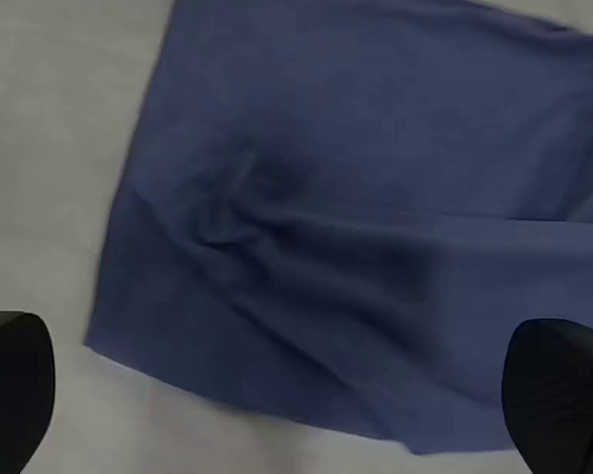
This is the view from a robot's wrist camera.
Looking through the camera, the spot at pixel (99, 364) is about 17.8 cm away.
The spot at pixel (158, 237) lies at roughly 20.2 cm from the camera.
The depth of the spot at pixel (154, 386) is 17.9 cm.
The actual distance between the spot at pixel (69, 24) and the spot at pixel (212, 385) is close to 23.7 cm.
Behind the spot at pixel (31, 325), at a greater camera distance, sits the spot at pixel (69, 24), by 15.5 cm.
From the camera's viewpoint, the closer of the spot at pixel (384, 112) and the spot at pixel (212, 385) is the spot at pixel (212, 385).
